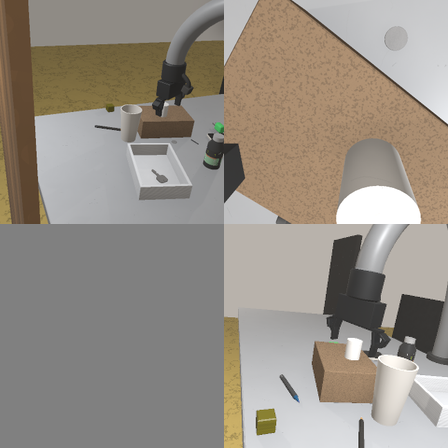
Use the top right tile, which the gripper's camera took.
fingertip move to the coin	Right by 1.5 inches / up by 2.5 inches / forward by 3.2 inches
